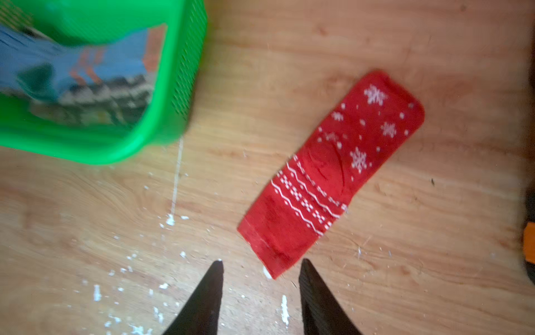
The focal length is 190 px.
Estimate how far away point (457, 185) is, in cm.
19.8
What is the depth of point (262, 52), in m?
0.254
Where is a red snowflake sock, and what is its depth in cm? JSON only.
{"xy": [329, 174], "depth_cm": 21.1}
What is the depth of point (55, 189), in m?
0.290
